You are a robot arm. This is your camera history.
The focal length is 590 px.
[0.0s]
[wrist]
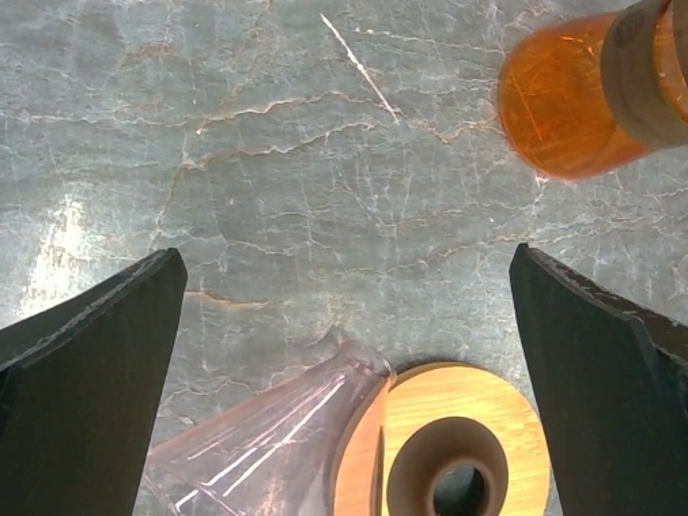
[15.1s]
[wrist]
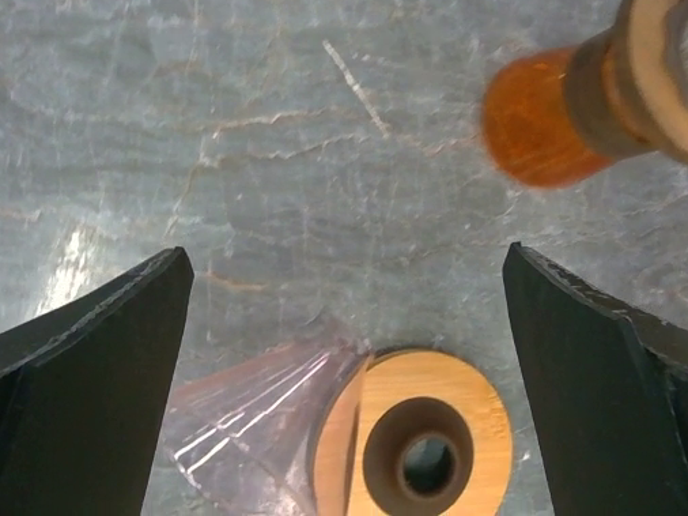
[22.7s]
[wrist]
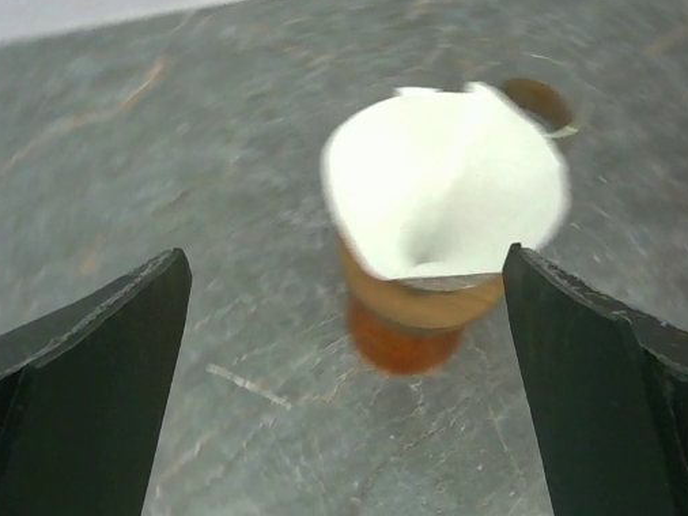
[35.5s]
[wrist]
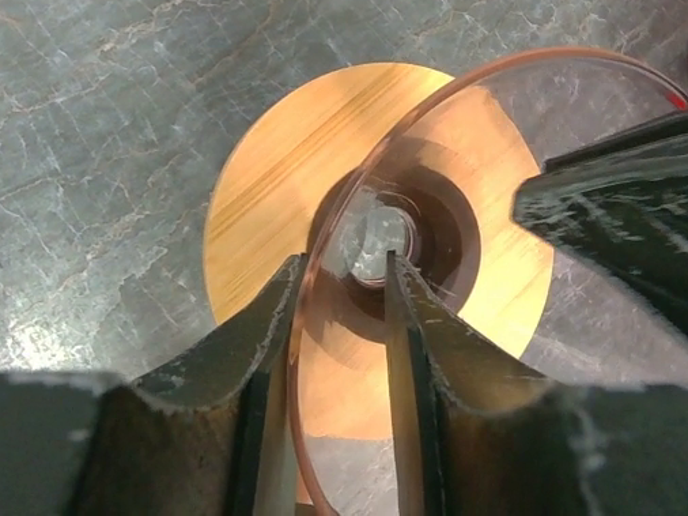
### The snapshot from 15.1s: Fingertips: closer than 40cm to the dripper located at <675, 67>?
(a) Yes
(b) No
(a)

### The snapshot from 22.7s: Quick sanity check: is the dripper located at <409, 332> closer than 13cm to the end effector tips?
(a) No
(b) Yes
(a)

